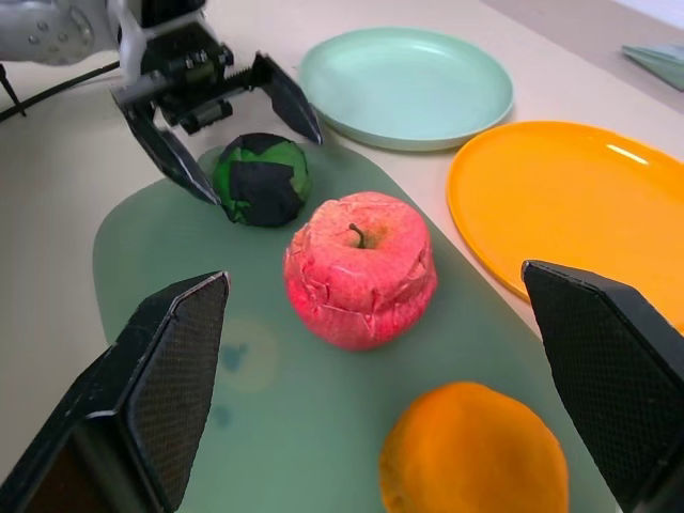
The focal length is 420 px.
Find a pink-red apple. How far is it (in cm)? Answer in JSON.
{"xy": [359, 266], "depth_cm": 18.8}
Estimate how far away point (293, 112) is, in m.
0.306
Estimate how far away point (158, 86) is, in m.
0.259
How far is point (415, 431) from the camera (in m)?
0.160
